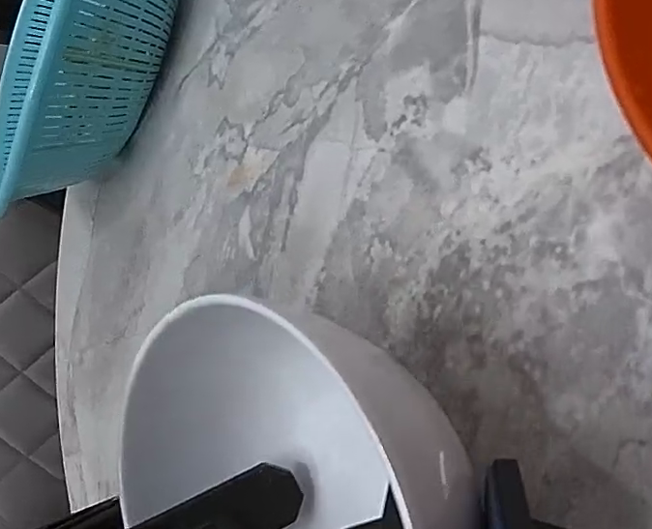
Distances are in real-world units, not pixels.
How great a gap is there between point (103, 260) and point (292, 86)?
0.804ft

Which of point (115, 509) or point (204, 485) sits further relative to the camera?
point (115, 509)

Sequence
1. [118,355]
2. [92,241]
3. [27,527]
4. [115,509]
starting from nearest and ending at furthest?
[115,509], [118,355], [92,241], [27,527]

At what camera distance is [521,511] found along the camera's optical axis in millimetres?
92

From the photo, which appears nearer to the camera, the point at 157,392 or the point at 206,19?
the point at 157,392

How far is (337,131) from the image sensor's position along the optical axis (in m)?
0.216

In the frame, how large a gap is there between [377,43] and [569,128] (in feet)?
0.290

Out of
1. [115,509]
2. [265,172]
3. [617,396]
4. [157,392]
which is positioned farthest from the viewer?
[265,172]

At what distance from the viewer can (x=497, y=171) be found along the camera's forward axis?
0.159 meters

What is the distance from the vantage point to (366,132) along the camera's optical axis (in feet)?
0.666

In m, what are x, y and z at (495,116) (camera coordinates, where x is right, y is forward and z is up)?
(0.047, 0.161, 0.043)

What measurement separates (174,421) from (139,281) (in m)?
0.211

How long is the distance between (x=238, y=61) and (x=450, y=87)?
145 millimetres

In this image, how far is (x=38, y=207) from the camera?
742 mm

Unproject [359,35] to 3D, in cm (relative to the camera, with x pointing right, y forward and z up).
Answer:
(1.0, 21.2, 8.6)

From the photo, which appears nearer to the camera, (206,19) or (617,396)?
(617,396)

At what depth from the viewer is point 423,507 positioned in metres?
0.088

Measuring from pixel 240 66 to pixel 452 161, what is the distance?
0.152 meters

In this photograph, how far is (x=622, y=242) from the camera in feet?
0.421

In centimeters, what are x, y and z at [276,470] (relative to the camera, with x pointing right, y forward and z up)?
(-1.5, 15.6, -5.6)

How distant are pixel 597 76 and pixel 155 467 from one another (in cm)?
16.4

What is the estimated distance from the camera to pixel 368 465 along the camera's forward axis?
152 mm

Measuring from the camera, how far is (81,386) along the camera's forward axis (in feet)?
1.503
